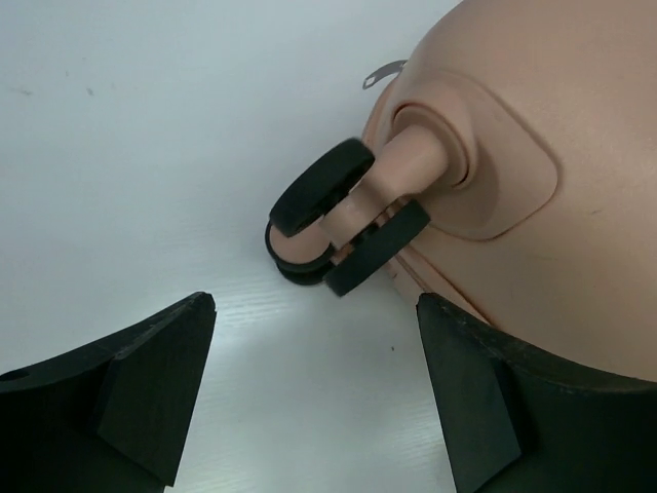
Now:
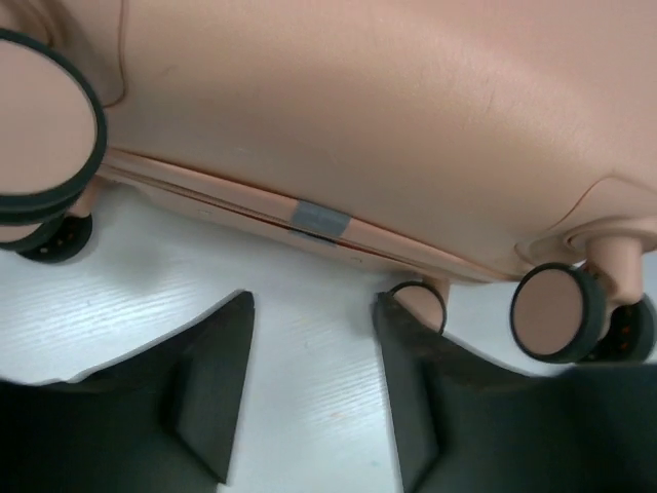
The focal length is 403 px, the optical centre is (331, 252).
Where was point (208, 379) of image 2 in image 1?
on the gripper
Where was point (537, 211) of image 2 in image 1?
out of view
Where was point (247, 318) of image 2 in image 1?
on the gripper
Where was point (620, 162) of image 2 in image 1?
out of view
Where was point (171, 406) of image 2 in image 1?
on the gripper
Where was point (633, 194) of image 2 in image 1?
out of view
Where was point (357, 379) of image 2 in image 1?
out of view
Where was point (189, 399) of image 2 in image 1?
on the gripper
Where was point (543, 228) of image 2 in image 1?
out of view
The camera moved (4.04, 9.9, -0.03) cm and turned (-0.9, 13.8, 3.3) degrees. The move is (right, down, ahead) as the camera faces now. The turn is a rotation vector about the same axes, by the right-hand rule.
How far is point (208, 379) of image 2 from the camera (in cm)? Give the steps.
Same point in image 1: it moves with the camera, so can't triangulate
Estimated depth ≈ 8.8 cm
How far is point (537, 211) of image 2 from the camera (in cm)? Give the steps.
Same point in image 1: out of view, so can't triangulate
Estimated depth ≈ 19.4 cm
